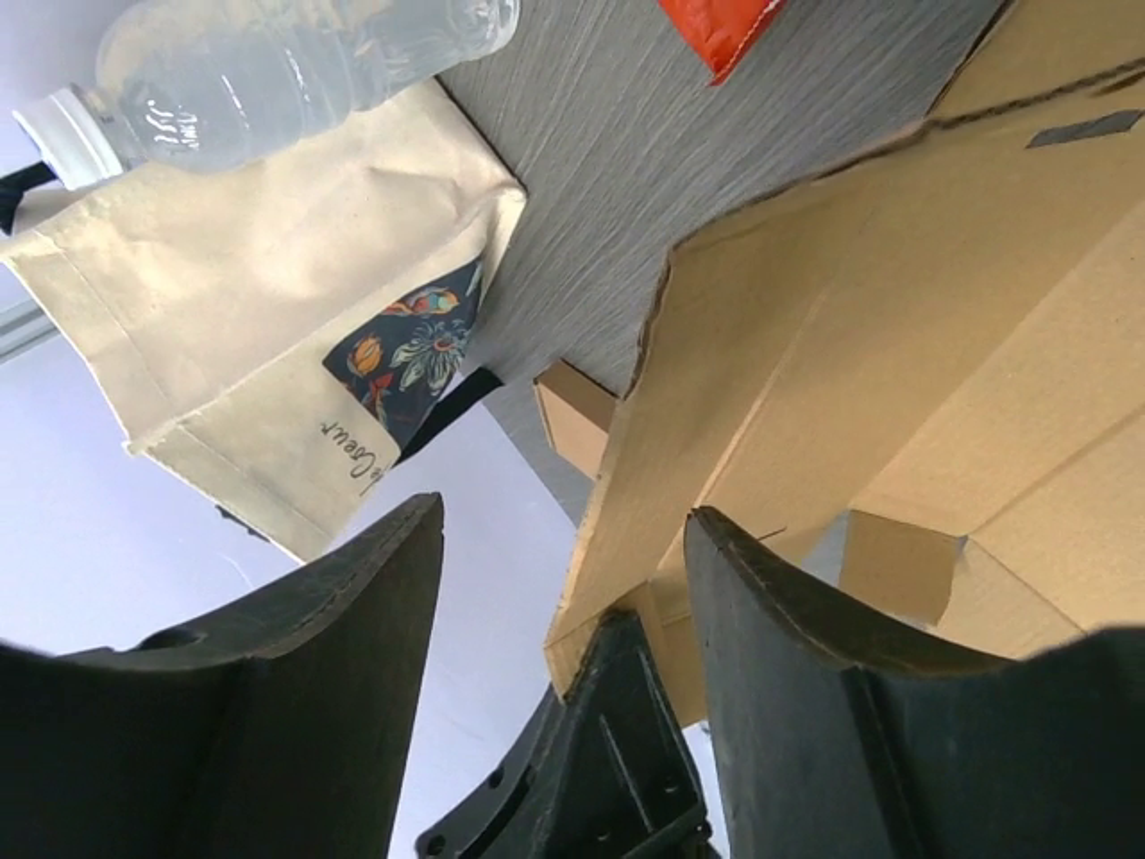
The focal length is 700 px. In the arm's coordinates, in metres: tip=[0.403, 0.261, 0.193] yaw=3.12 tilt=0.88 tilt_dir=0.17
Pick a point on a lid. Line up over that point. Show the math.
Lid: at (61, 126)
Spot straight below the gripper: (700, 409)
Error right in the picture: about -0.231 m
Error up in the picture: about -0.016 m (as if seen from straight overhead; perspective puts the point's pixel above the landing spot)
Picture right, in the arm's axes = (cos(yaw), sin(yaw)) = (cos(3.12), sin(3.12)) = (-1.000, 0.022)
Picture up, in the arm's axes = (-sin(yaw), cos(yaw)) = (-0.022, -1.000)
Move = error right * picture right + error up * picture up = -0.231 * (-1.000, 0.022) + (-0.016) * (-0.022, -1.000) = (0.231, 0.011) m
New position = tip + move = (0.403, 0.261) + (0.231, 0.011) = (0.634, 0.272) m
Distance to move = sqrt(0.231^2 + 0.011^2) = 0.231 m
Already lined up (within 0.02 m)? 0.231 >= 0.02, so no
